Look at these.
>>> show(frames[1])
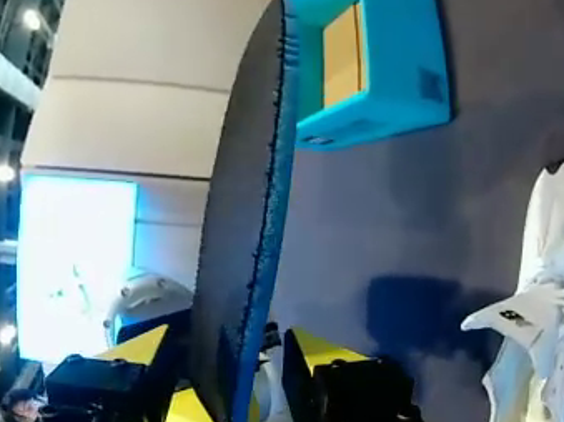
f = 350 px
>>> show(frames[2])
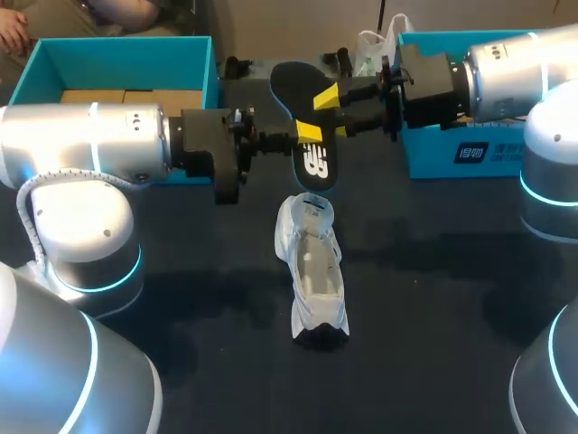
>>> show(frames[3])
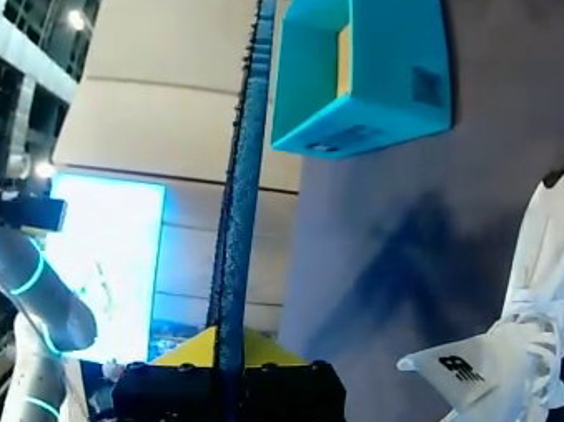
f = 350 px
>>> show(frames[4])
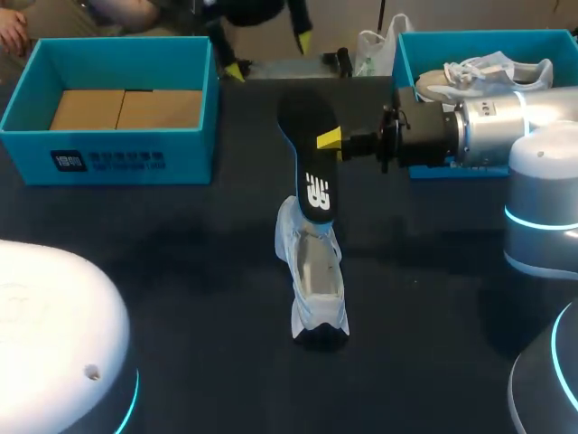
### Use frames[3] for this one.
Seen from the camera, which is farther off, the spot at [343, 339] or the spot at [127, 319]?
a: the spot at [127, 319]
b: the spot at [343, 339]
a

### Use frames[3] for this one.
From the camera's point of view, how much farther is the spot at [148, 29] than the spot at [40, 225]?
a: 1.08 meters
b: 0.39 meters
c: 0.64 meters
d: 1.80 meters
d

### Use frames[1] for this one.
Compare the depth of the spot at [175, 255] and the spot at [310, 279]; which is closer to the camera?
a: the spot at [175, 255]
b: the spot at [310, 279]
b

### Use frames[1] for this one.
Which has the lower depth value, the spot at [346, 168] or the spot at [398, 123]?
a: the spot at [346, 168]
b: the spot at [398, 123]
b

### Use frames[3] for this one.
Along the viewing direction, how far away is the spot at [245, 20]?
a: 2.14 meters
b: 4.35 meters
a

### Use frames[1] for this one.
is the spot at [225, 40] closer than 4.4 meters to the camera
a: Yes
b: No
a

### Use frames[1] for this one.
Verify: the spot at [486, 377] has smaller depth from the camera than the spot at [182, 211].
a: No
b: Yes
b

